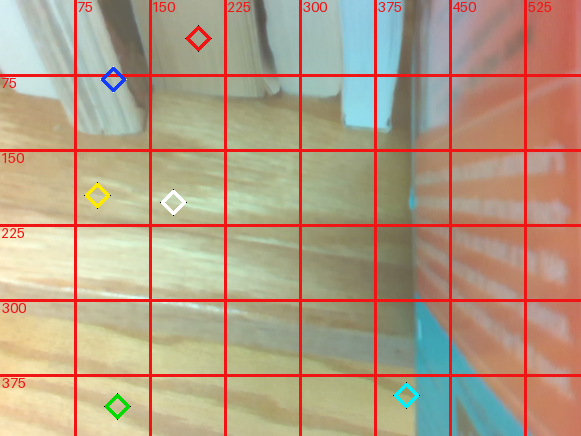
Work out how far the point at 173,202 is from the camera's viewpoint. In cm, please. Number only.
18.2
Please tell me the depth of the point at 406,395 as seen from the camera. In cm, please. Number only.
49.7
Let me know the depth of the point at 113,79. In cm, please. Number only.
17.5
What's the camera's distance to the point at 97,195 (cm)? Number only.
18.1
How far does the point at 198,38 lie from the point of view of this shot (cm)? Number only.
18.0
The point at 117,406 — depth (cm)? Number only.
47.1
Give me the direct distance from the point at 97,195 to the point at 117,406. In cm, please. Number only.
31.9
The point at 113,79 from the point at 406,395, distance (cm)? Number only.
37.2
